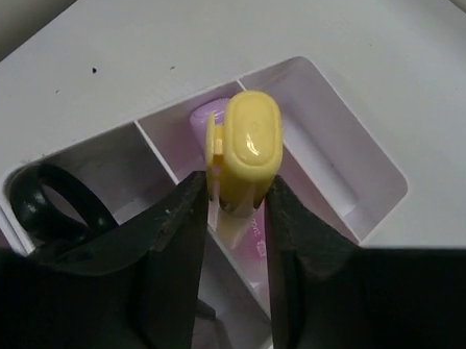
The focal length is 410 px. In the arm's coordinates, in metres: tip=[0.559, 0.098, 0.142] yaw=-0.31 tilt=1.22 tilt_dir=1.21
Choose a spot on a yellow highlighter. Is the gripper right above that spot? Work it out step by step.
Yellow highlighter: pixel (245, 146)
Spot straight below the gripper: (234, 180)
Gap right in the image ≈ -0.003 m
Gap up in the image ≈ -0.003 m
Image right, in the arm's axes = (cos(yaw), sin(yaw)) = (cos(-0.31), sin(-0.31)) = (0.952, -0.305)
Image up, in the arm's axes = (-sin(yaw), cos(yaw)) = (0.305, 0.952)
Move = gap right * image right + gap up * image up = -0.003 * (0.952, -0.305) + (-0.003) * (0.305, 0.952) = (-0.004, -0.002) m
New position = tip + move = (0.559, 0.098) + (-0.004, -0.002) = (0.555, 0.096) m
Distance to move = sqrt((-0.004)^2 + (-0.002)^2) = 0.004 m
Lined up (within 0.02 m)? 0.004 < 0.02, so yes
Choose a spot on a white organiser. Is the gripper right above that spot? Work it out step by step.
White organiser: pixel (335, 167)
Spot straight below the gripper: (234, 180)
Gap right in the image ≈ 0.079 m
Gap up in the image ≈ 0.037 m
Image right, in the arm's axes = (cos(yaw), sin(yaw)) = (cos(-0.31), sin(-0.31)) = (0.952, -0.305)
Image up, in the arm's axes = (-sin(yaw), cos(yaw)) = (0.305, 0.952)
Move = gap right * image right + gap up * image up = 0.079 * (0.952, -0.305) + 0.037 * (0.305, 0.952) = (0.086, 0.011) m
New position = tip + move = (0.559, 0.098) + (0.086, 0.011) = (0.645, 0.109) m
Distance to move = sqrt(0.086^2 + 0.011^2) = 0.087 m
Lined up (within 0.02 m)? 0.087 >= 0.02, so no
